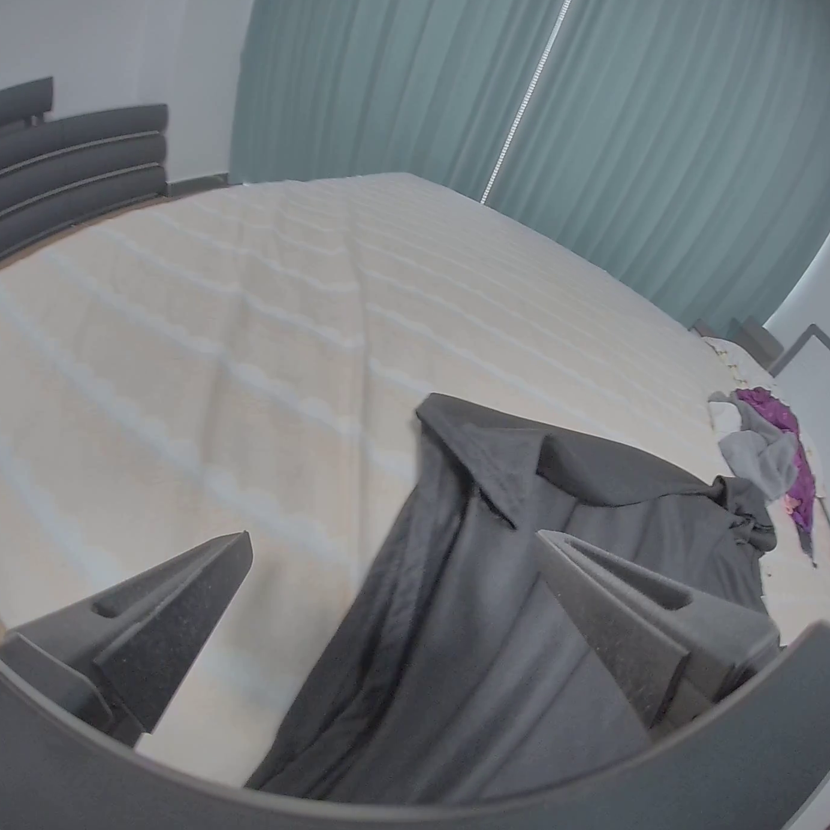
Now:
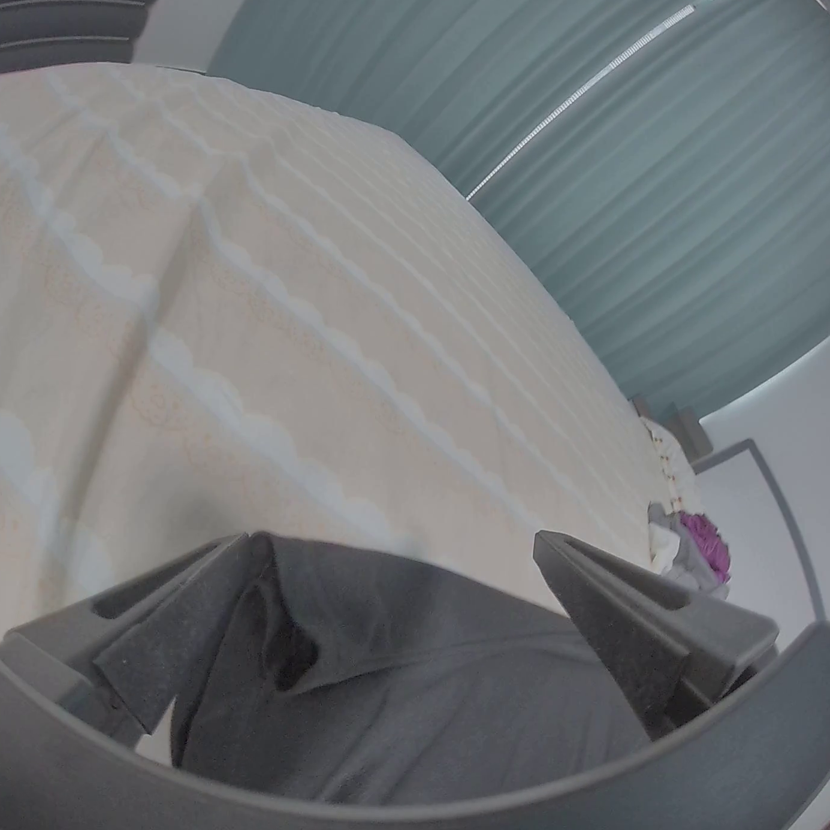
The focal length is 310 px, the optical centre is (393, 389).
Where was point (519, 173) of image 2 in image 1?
[517, 164]
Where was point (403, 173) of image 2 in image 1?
[427, 203]
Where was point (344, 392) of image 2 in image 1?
[442, 313]
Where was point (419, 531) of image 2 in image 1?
[494, 359]
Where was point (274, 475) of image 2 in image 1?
[426, 337]
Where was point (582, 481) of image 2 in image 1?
[615, 362]
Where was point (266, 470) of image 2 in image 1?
[423, 336]
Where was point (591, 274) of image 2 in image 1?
[611, 226]
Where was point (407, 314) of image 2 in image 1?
[461, 283]
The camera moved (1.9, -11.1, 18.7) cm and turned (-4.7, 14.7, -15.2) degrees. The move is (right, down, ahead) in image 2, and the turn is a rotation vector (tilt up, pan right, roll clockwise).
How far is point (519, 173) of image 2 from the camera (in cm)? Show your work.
Match in image 1: (517, 164)
Lens distortion: too large to triangulate
Depth by eye ≈ 102.9 cm
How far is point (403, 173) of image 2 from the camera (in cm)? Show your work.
Match in image 1: (427, 203)
Lens distortion: too large to triangulate
Depth by eye ≈ 56.4 cm
